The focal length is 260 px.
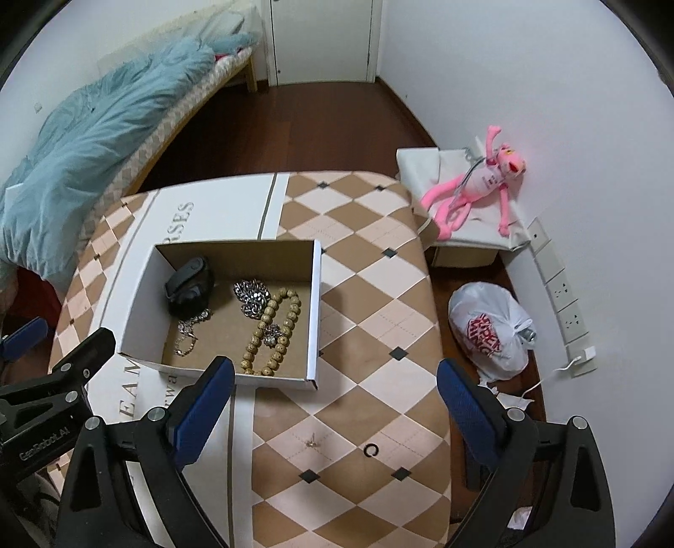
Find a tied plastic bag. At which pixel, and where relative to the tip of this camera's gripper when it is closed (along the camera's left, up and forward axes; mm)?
(488,333), offset (-353, -73, 389)

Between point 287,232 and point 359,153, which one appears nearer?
point 287,232

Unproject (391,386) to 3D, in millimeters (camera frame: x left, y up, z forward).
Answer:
(-53, -94, 228)

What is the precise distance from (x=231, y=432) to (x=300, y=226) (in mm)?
248

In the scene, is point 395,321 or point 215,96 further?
point 215,96

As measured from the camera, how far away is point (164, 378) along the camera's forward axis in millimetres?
222

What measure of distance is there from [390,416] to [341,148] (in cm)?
125.8

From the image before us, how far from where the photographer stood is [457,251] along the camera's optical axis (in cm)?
66.9

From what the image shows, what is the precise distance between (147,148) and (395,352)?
785 mm

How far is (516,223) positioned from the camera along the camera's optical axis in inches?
24.38

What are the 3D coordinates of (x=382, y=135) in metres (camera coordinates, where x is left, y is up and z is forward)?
(-0.267, 0.840, 1.259)

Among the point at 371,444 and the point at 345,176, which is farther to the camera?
the point at 345,176

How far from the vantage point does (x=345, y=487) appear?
0.592 ft

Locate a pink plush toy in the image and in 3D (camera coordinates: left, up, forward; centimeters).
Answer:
(475, 186), at (-42.0, 29.8, 65.0)

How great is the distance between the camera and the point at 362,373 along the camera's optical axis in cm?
23.4

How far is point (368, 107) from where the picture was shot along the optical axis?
4.819ft

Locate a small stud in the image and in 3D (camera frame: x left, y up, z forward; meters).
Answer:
(312, 444), at (0.020, -0.141, 0.201)

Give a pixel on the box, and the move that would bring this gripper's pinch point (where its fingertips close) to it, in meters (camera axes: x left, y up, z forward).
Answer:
[274, 382], offset (0.046, -0.035, 0.052)

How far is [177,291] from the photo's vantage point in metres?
0.221

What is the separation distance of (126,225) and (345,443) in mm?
459

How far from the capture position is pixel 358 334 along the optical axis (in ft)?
0.831

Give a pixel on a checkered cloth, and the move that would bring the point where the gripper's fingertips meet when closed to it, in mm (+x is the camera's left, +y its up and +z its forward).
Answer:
(370, 295), offset (-37, 26, 145)
